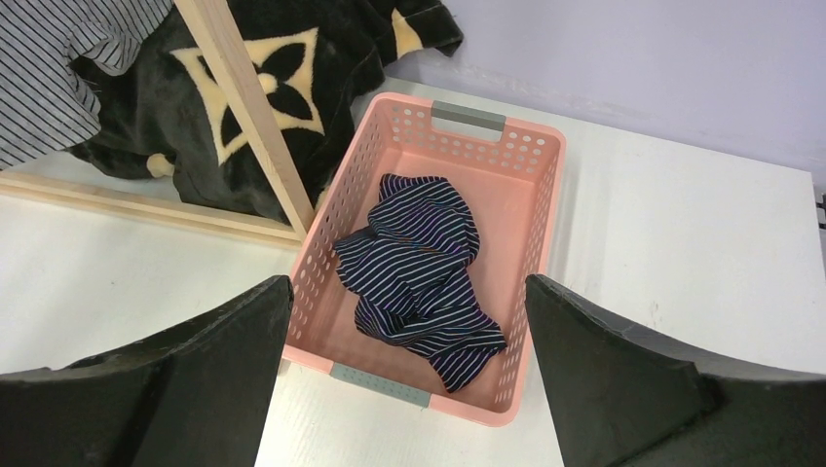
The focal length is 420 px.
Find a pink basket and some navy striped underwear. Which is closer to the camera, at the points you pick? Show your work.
Pink basket: at (503, 172), depth: about 49.9 cm
Navy striped underwear: at (405, 257), depth: about 36.4 cm
Depths: 36.4 < 49.9
Closer: navy striped underwear
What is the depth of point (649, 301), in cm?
43.4
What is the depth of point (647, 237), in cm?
46.8
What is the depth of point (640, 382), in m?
0.075
